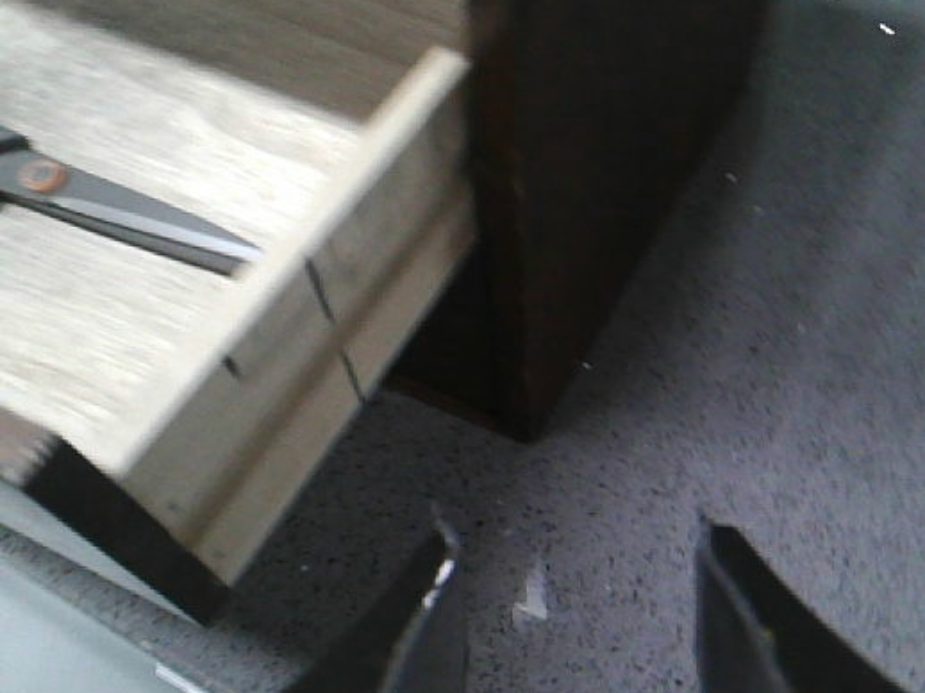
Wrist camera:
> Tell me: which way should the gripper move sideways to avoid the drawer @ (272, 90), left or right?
right
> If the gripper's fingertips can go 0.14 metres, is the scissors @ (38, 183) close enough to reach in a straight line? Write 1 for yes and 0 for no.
0
